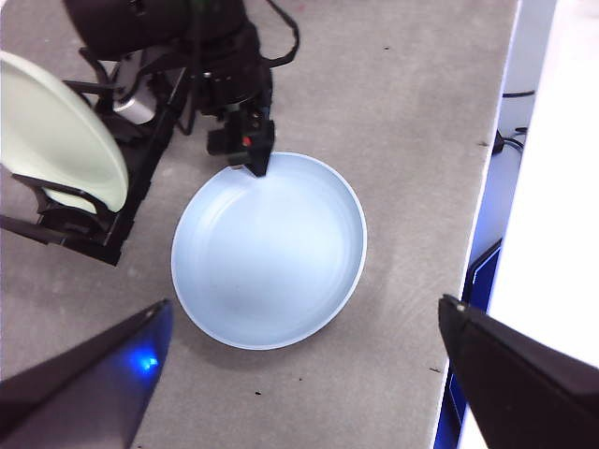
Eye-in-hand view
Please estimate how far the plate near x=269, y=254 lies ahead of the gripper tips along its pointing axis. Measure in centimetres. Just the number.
28
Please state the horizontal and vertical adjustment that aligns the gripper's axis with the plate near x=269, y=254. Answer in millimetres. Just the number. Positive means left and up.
38, -109
